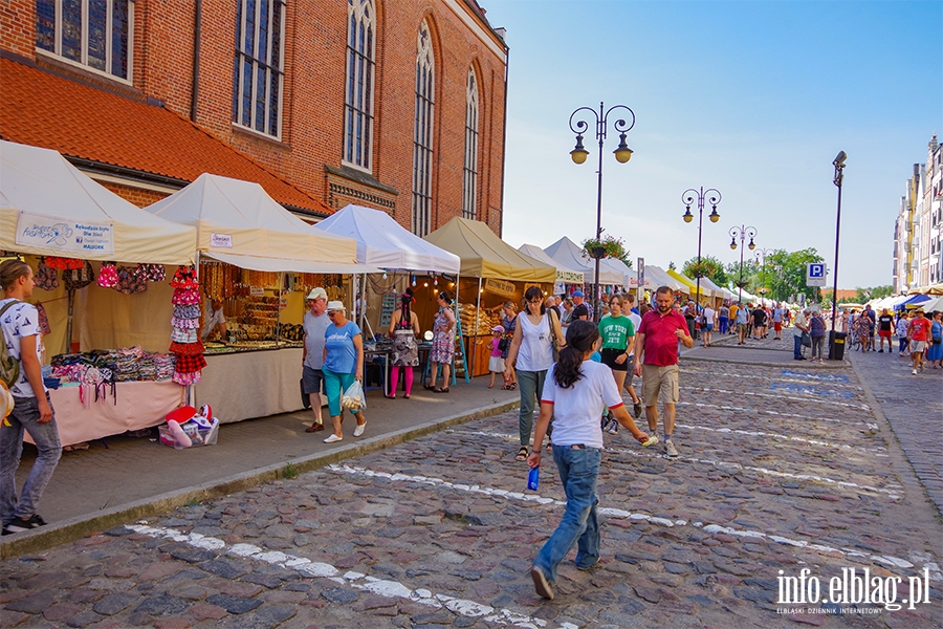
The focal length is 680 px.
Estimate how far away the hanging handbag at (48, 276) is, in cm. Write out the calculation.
Endpoints: (44, 258), (44, 290)
Physical size ≈ 39.8 cm
Apparent size = 290 - 258 = 32 px
Distance from the camera = focal length · physical size / apparent size = 680 · 39.8 / 32 = 845.7 cm
